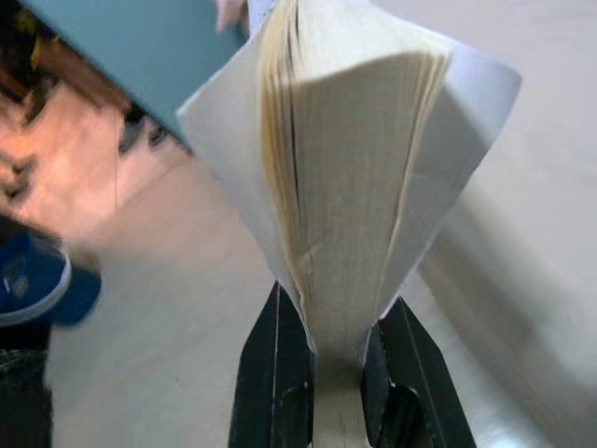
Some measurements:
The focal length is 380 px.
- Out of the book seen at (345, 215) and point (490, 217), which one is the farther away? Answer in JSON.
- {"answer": "point (490, 217)"}
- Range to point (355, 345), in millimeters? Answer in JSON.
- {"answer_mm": 74}
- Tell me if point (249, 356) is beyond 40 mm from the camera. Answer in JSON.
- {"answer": true}
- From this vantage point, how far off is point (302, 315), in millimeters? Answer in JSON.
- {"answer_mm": 67}
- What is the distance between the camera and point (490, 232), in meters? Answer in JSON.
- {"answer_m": 0.269}
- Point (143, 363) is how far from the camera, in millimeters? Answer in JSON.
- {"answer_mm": 877}
